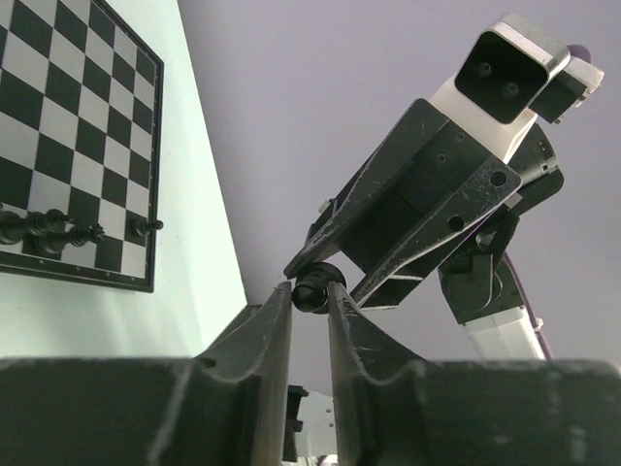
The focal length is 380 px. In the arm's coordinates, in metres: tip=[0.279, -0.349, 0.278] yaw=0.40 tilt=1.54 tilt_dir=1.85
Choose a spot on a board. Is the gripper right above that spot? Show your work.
Board: pixel (81, 78)
Spot straight below the gripper: left of the picture
Error right in the picture ≈ 0.026 m
Error up in the picture ≈ 0.268 m
Picture right, in the arm's axes = (cos(yaw), sin(yaw)) = (cos(0.40), sin(0.40)) = (0.921, 0.389)
Picture up, in the arm's axes = (-sin(yaw), cos(yaw)) = (-0.389, 0.921)
Move = error right × picture right + error up × picture up = 0.026 × (0.921, 0.389) + 0.268 × (-0.389, 0.921) = (-0.080, 0.257) m
New position = tip + move = (0.279, -0.349) + (-0.080, 0.257) = (0.199, -0.092) m
Distance to move = √((-0.080)² + 0.257²) = 0.269 m
Lined up (within 0.02 m)? 0.269 ≥ 0.02, so no
